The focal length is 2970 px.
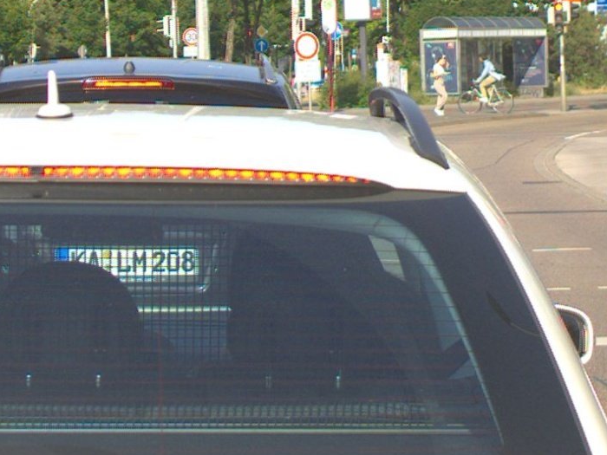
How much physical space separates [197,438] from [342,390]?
201 millimetres

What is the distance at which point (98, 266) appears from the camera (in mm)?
3690

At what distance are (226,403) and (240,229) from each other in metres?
0.30

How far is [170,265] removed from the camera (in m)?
3.67

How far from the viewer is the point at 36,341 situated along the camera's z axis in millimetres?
3459

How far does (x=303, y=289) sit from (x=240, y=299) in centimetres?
17

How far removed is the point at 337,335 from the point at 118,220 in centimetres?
41

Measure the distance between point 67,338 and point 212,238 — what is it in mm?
272

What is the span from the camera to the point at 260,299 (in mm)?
3522

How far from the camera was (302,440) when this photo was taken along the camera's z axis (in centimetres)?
385

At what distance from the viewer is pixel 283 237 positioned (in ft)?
12.1

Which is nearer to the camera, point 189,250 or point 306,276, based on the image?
point 189,250

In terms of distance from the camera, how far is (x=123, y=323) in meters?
3.66

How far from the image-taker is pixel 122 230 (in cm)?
368

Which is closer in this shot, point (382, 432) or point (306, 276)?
point (382, 432)

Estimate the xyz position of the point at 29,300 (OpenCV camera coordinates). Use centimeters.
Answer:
(-33, 9, 357)

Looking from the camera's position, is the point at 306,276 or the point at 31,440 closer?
the point at 31,440

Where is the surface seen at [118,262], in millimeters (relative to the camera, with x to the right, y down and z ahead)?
(-220, 41, 3522)

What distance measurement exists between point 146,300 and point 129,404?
0.59ft

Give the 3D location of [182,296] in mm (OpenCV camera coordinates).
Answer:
(-141, 80, 3466)

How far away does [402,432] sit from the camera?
11.3 ft
